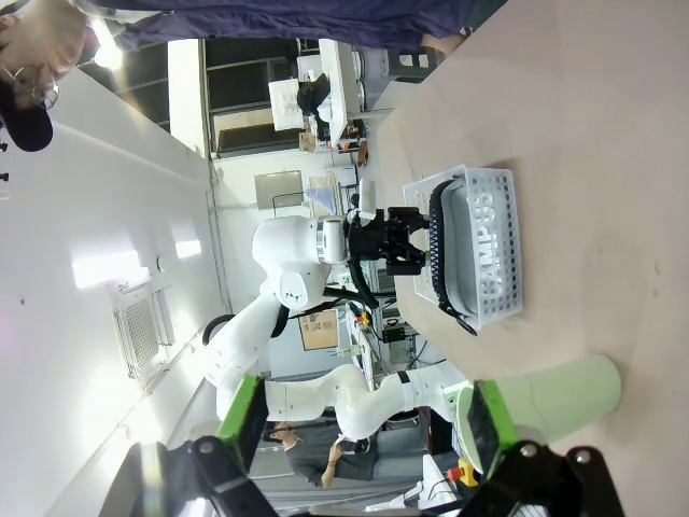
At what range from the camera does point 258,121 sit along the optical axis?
606.7 cm

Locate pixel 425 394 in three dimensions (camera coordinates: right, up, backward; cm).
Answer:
(22.3, -35.1, -102.7)

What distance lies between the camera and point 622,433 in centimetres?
29.9

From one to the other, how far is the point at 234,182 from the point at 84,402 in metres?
4.431

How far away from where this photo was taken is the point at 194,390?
3796mm

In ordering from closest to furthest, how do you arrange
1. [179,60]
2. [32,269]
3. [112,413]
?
1. [32,269]
2. [112,413]
3. [179,60]

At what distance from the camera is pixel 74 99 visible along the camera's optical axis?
6.929 feet

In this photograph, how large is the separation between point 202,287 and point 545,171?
4866mm

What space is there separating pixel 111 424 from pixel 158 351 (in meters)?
1.072

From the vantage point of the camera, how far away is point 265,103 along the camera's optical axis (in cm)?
602.0

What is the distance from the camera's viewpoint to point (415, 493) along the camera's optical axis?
122.9 cm

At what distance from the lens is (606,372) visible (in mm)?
310

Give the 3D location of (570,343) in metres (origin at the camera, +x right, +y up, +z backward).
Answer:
(0.261, -0.087, -0.395)

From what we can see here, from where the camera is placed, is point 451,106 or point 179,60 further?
point 179,60

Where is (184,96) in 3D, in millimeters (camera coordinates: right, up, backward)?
(-2561, 2732, -5434)

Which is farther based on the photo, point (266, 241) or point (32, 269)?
point (32, 269)

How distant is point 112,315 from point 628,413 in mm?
2957

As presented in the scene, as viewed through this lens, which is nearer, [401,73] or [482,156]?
[482,156]

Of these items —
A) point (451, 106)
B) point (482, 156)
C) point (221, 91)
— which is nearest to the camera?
point (482, 156)

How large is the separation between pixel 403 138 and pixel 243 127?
18.784 ft

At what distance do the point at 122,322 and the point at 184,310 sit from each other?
1.415 meters

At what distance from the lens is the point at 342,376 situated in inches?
40.24

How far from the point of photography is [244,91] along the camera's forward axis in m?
5.987
